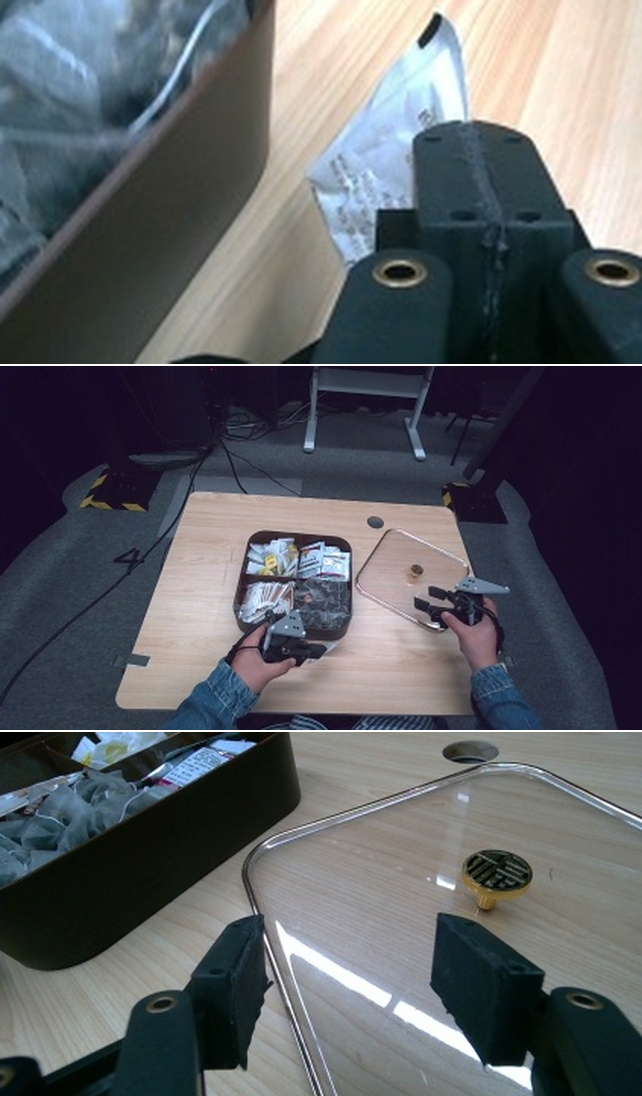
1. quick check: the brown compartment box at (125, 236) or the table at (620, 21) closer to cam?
brown compartment box
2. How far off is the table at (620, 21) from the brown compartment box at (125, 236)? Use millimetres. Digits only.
219
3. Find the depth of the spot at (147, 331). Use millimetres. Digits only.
154
